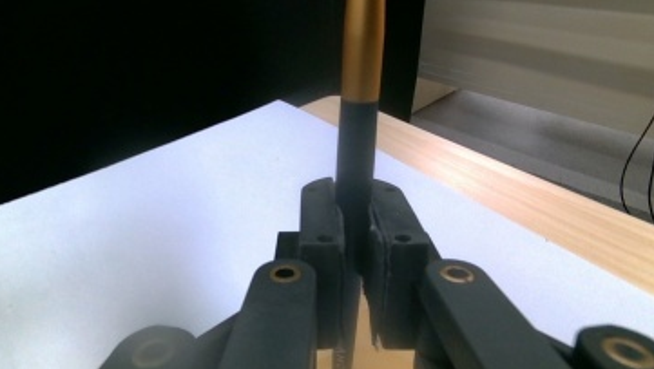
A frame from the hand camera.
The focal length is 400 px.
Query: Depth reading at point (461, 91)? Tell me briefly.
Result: Roughly 209.4 centimetres from the viewpoint.
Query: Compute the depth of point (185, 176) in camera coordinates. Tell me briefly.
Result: Roughly 42.4 centimetres.
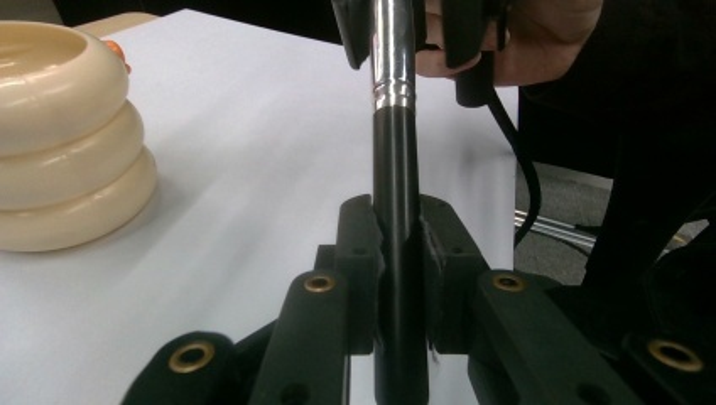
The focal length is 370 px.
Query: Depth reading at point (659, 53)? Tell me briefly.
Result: Roughly 23.9 centimetres from the viewpoint.
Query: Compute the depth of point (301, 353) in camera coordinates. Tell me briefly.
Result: Roughly 5.2 centimetres.
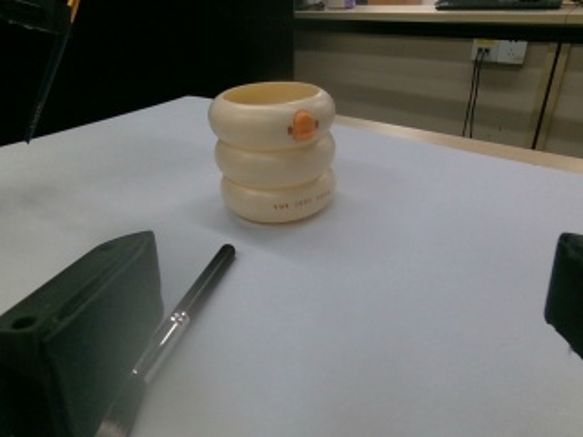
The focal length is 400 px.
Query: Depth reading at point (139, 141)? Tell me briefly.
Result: Roughly 54.0 centimetres from the viewpoint.
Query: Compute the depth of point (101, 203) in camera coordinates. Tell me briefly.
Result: Roughly 38.9 centimetres.
